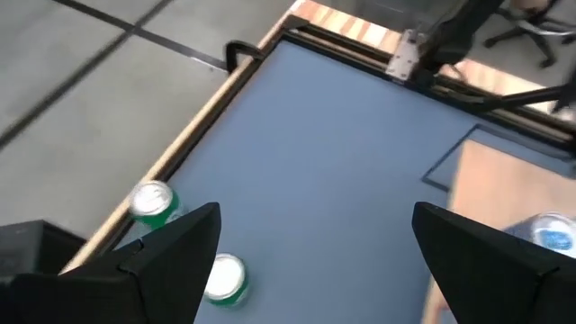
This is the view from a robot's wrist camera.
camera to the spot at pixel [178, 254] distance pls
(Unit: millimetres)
75 mm
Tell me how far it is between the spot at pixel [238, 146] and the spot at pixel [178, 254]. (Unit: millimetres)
528 mm
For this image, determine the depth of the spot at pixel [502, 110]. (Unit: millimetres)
680 mm
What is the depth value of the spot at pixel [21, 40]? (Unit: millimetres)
1812 mm
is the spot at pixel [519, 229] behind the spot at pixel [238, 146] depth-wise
No
